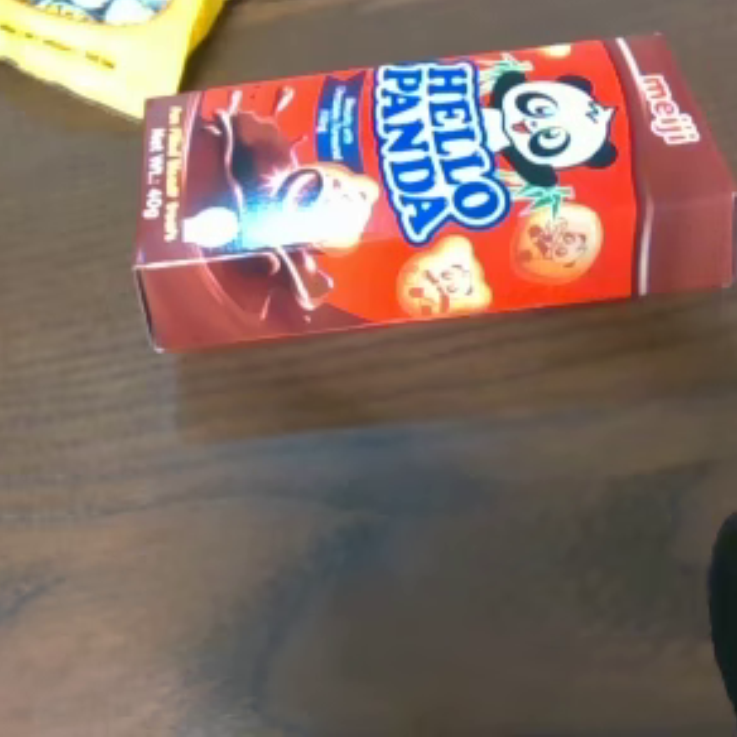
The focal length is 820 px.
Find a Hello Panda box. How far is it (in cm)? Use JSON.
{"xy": [485, 182], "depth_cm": 19.1}
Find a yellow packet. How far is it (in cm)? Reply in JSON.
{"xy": [87, 1], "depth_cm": 27.9}
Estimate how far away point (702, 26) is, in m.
0.267
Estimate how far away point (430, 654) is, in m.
0.177
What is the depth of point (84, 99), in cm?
28.5
